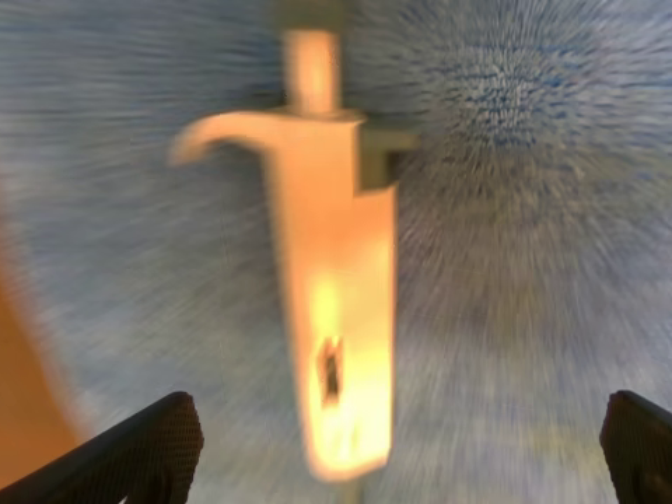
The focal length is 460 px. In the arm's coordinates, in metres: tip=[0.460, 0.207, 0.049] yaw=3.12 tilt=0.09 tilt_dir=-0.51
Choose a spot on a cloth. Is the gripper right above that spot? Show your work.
Cloth: at (623, 210)
Where the gripper would land: (414, 299)
Offset right in the picture ≈ 0.056 m
Offset up in the picture ≈ 0.032 m
Picture right, in the arm's axes = (cos(yaw), sin(yaw)) = (cos(3.12), sin(3.12)) = (-1.000, 0.022)
Picture up, in the arm's axes = (-sin(yaw), cos(yaw)) = (-0.022, -1.000)
Move = offset right · picture right + offset up · picture up = 0.056 · (-1.000, 0.022) + 0.032 · (-0.022, -1.000) = (-0.057, -0.031) m
Target = tip + move = (0.460, 0.207) + (-0.057, -0.031) = (0.403, 0.176) m
Length of the move = √((-0.057)² + (-0.031)²) = 0.065 m
Lined up (within 0.02 m)? 0.065 ≥ 0.02, so no
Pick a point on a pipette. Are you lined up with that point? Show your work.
Pipette: at (332, 280)
Where the gripper would land: (414, 299)
Offset right in the picture ≈ -0.021 m
Offset up in the picture ≈ 0.015 m
Picture right, in the arm's axes = (cos(yaw), sin(yaw)) = (cos(3.12), sin(3.12)) = (-1.000, 0.022)
Picture up, in the arm's axes = (-sin(yaw), cos(yaw)) = (-0.022, -1.000)
Move = offset right · picture right + offset up · picture up = -0.021 · (-1.000, 0.022) + 0.015 · (-0.022, -1.000) = (0.021, -0.015) m
Target = tip + move = (0.460, 0.207) + (0.021, -0.015) = (0.481, 0.192) m
Length of the move = √(0.021² + (-0.015)²) = 0.026 m
Lined up (within 0.02 m)? 0.026 ≥ 0.02, so no
